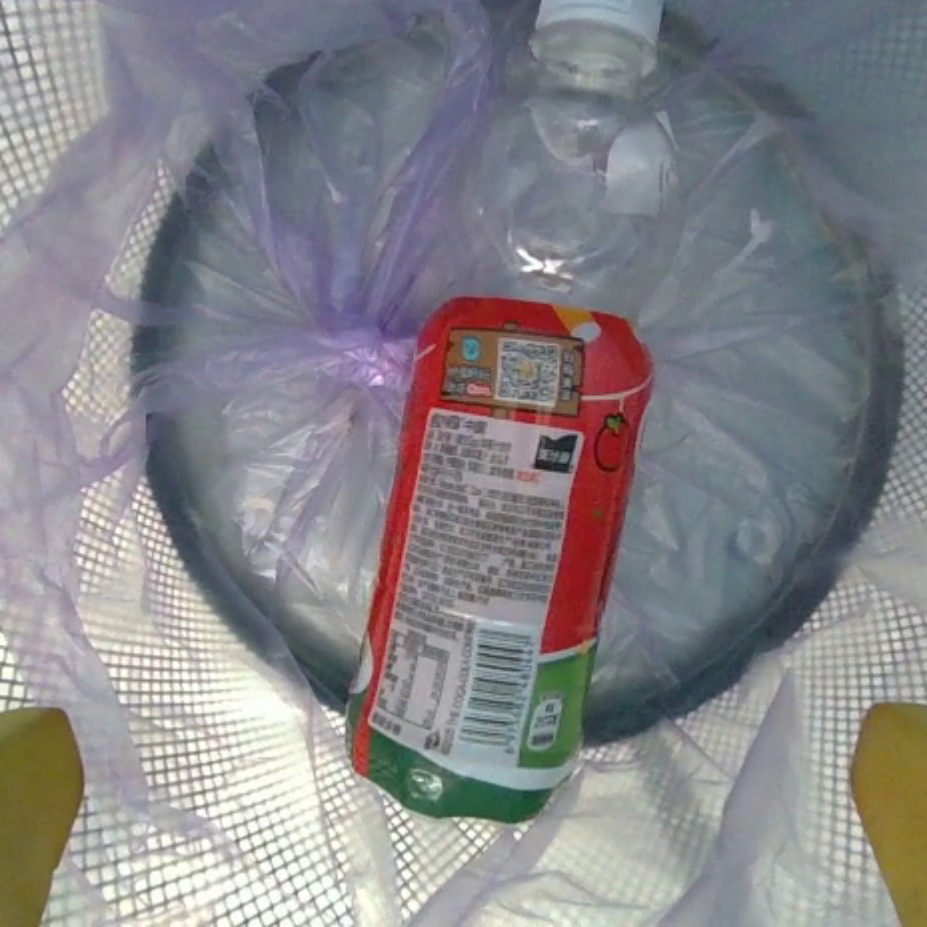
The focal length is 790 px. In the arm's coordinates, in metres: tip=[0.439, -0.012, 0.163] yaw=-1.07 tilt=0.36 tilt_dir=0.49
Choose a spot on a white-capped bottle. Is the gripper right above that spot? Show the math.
White-capped bottle: pixel (500, 566)
Spot straight below the gripper: (461, 571)
Error right in the image: about 0.009 m
Error up in the image: about 0.002 m
Image right, in the arm's axes = (cos(yaw), sin(yaw)) = (cos(-1.07), sin(-1.07)) = (0.480, -0.877)
Image up, in the arm's axes = (-sin(yaw), cos(yaw)) = (0.877, 0.480)
Move = error right * image right + error up * image up = 0.009 * (0.480, -0.877) + 0.002 * (0.877, 0.480) = (0.006, -0.007) m
New position = tip + move = (0.439, -0.012) + (0.006, -0.007) = (0.445, -0.019) m
Distance to move = sqrt(0.006^2 + (-0.007)^2) = 0.009 m
Lined up (within 0.02 m)? 0.009 < 0.02, so yes
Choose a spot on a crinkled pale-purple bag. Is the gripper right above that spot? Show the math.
Crinkled pale-purple bag: pixel (312, 348)
Spot straight below the gripper: (461, 571)
Error right in the image: about -0.043 m
Error up in the image: about 0.052 m
Image right, in the arm's axes = (cos(yaw), sin(yaw)) = (cos(-1.07), sin(-1.07)) = (0.480, -0.877)
Image up, in the arm's axes = (-sin(yaw), cos(yaw)) = (0.877, 0.480)
Move = error right * image right + error up * image up = -0.043 * (0.480, -0.877) + 0.052 * (0.877, 0.480) = (0.025, 0.063) m
New position = tip + move = (0.439, -0.012) + (0.025, 0.063) = (0.464, 0.051) m
Distance to move = sqrt(0.025^2 + 0.063^2) = 0.068 m
Lined up (within 0.02 m)? 0.068 >= 0.02, so no
